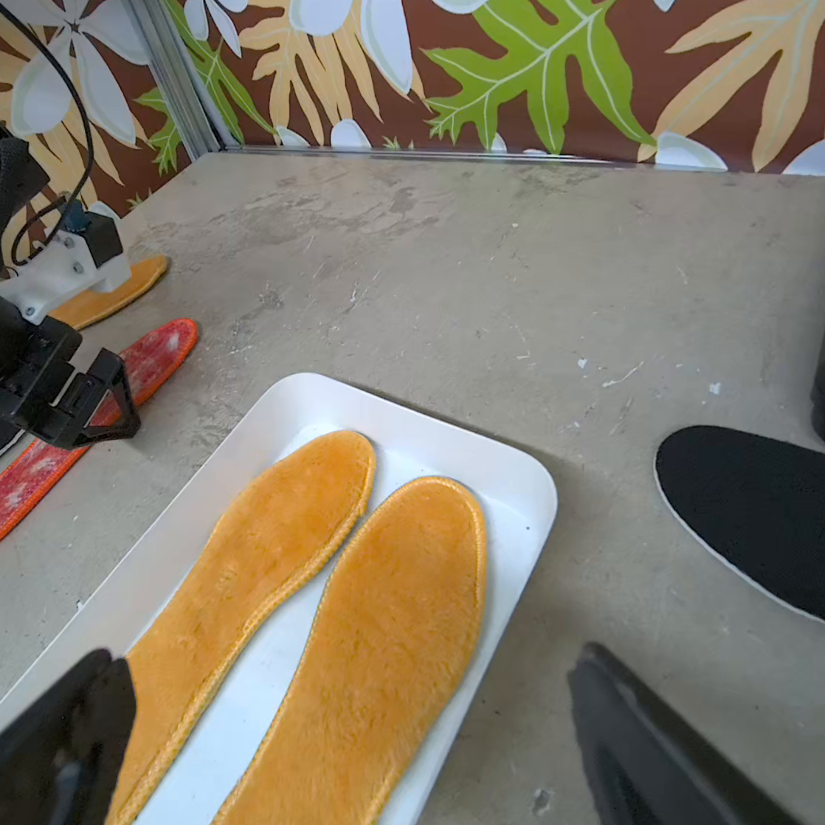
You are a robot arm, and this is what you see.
Q1. From which side of the photo should a sideways-moving cover start so that the fleecy yellow insole at pixel (391, 643) stays visible longer than the red insole at pixel (160, 350), left or right?
A1. Left

Q2. With pixel x growing to the right, is the x of the fleecy yellow insole at pixel (391, 643) minus the x of the red insole at pixel (160, 350) positive or negative?
A2. Positive

Q3. If paint floods the photo upward from the bottom, does the fleecy yellow insole at pixel (391, 643) stay clear of it longer than the red insole at pixel (160, 350)?
A3. No

